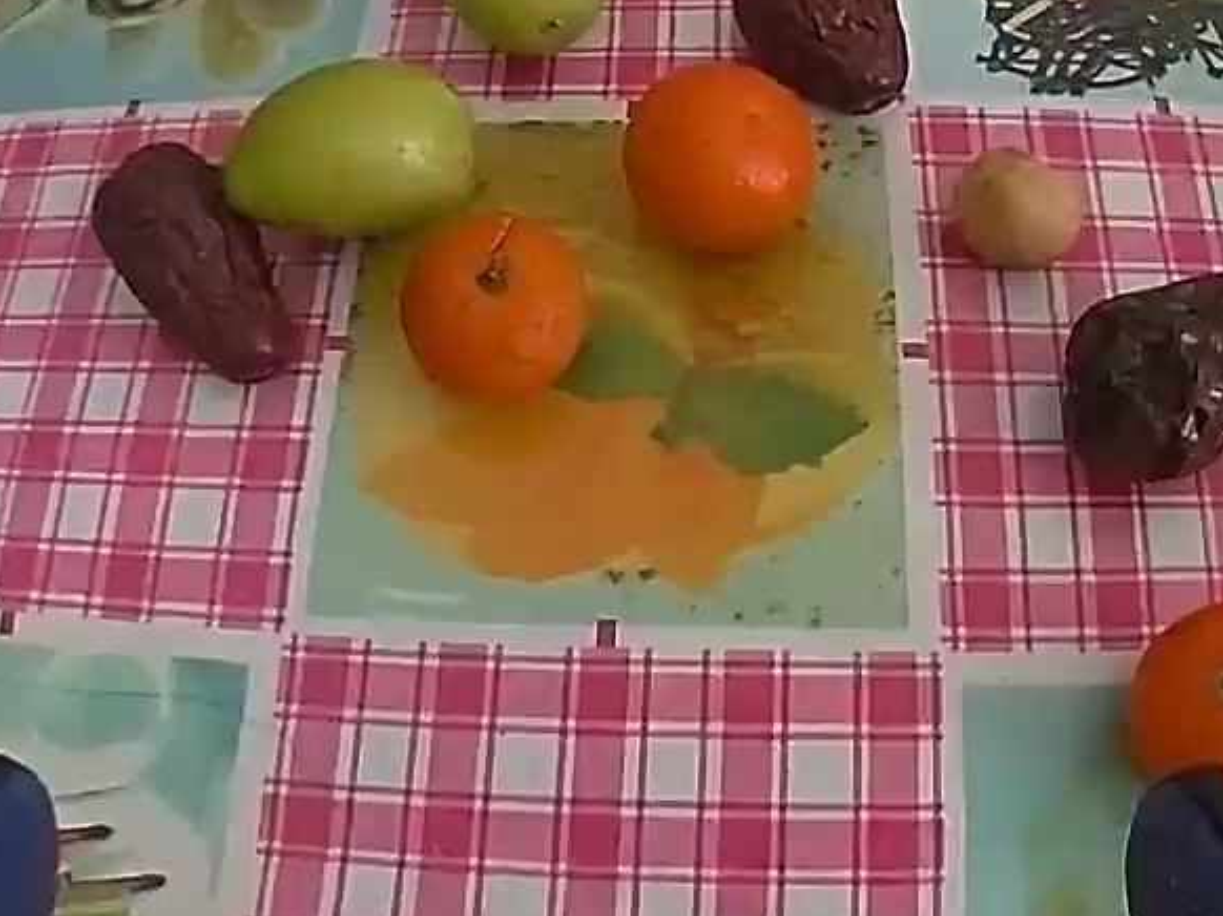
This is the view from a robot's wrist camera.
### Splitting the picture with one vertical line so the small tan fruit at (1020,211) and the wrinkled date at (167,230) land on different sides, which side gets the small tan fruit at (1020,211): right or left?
right

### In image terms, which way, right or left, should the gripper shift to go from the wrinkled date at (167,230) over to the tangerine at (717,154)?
right

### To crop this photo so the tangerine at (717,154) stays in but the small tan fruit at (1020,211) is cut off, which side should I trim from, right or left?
right

